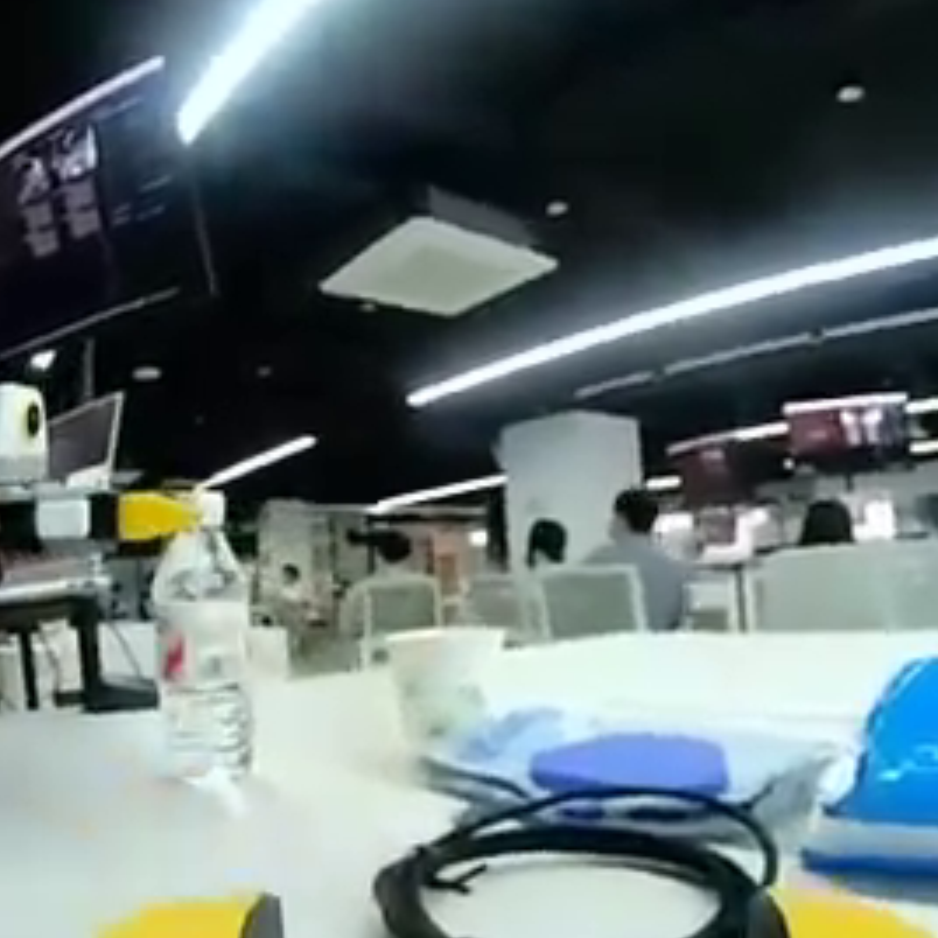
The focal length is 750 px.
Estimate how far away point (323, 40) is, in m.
2.33
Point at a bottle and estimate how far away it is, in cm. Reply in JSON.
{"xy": [197, 579], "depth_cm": 41.1}
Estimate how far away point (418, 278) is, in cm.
388.7
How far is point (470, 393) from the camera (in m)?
5.53
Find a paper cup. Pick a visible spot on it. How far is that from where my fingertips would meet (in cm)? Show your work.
Where the fingertips would meet: pixel (562, 874), depth: about 12.8 cm
Paper cup: pixel (439, 666), depth: about 43.5 cm
Forward = object depth - fingertip depth = 43.5 - 12.8 = 30.7 cm
Right of the fingertips: about -4.8 cm
Down from the fingertips: about 0.1 cm
Distance = sqrt(forward^2 + right^2 + down^2) = sqrt(30.7^2 + (-4.8)^2 + 0.1^2) = 31.1 cm
